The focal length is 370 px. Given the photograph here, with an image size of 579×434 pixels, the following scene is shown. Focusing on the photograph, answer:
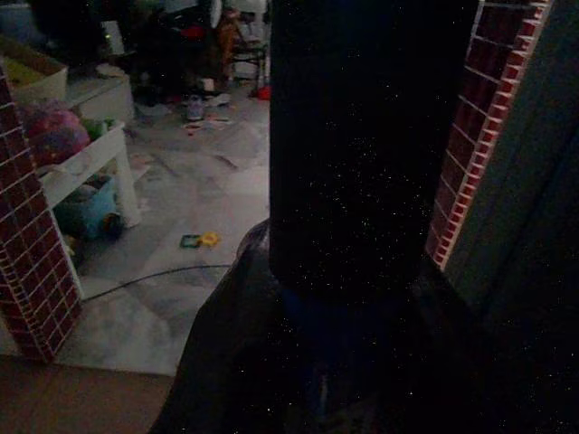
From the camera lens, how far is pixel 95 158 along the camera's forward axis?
1.095m

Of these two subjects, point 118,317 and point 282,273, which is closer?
point 282,273

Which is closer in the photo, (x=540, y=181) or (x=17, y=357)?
(x=540, y=181)

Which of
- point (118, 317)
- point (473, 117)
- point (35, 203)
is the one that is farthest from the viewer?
point (118, 317)

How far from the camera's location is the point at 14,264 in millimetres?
773

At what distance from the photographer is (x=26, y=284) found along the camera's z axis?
81.3 centimetres

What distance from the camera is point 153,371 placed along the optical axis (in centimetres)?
92.8

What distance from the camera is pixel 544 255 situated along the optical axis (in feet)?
2.096

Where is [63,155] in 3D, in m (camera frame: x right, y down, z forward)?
(-0.606, -0.158, 0.979)

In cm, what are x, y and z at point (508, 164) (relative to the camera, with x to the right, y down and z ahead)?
(35.5, -8.1, 59.6)

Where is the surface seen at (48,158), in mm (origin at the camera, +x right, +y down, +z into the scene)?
(-627, -143, 948)

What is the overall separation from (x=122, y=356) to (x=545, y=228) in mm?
991

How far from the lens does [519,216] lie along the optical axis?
0.639m

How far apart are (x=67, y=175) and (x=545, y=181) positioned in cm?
107.9

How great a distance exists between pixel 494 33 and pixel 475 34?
0.065 m

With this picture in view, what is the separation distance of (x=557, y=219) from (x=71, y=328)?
1137mm

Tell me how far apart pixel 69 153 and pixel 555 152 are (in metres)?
1.101

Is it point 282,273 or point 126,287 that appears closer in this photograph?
point 282,273

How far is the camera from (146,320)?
105.2 cm

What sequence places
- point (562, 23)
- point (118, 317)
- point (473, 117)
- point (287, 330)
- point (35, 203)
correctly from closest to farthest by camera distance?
point (287, 330) < point (562, 23) < point (473, 117) < point (35, 203) < point (118, 317)

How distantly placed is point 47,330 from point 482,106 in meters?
1.058

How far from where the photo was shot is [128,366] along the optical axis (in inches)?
36.68

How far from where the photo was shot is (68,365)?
0.918 meters
